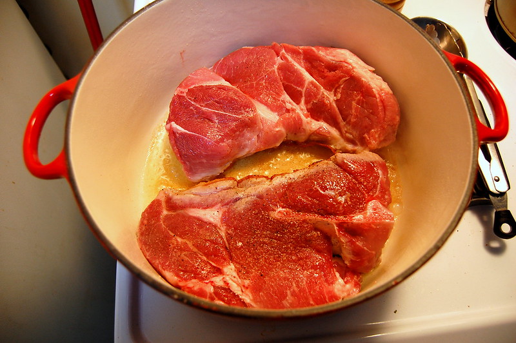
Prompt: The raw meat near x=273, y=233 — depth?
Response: About 32.4 cm.

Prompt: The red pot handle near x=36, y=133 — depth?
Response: About 29.6 cm.

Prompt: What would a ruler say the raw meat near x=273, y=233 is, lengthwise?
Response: About 20.3 cm.

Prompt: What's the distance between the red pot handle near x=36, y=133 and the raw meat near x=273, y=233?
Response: About 19.5 cm.

